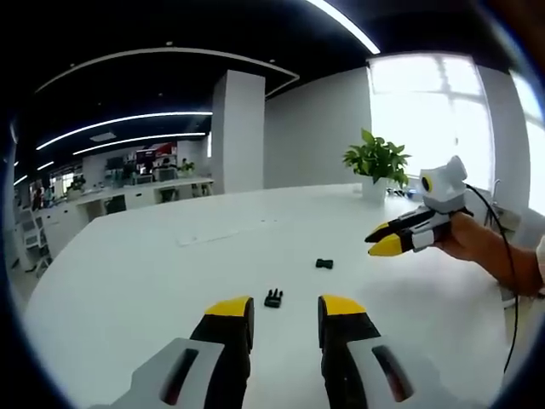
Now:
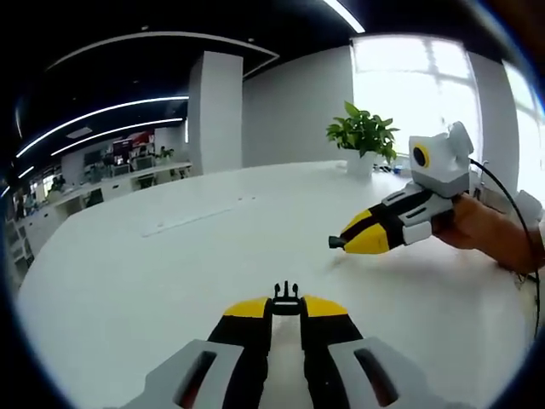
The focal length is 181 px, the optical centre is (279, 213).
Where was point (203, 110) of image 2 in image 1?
[227, 128]
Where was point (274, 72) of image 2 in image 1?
[295, 92]
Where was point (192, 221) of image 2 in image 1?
[220, 237]
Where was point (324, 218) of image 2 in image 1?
[334, 242]
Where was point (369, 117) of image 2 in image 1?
[383, 144]
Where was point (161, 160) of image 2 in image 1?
[183, 173]
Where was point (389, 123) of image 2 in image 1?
[401, 150]
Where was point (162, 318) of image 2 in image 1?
[200, 311]
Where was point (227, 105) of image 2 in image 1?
[250, 124]
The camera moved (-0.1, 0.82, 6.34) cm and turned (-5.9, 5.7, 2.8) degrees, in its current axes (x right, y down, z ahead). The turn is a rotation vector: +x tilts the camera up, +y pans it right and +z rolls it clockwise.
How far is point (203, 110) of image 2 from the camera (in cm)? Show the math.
In image 1: (227, 128)
Lens distortion: too large to triangulate
Depth ≈ 198.7 cm
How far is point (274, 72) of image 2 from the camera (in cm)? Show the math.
In image 1: (295, 92)
Lens distortion: too large to triangulate
Depth ≈ 239.8 cm
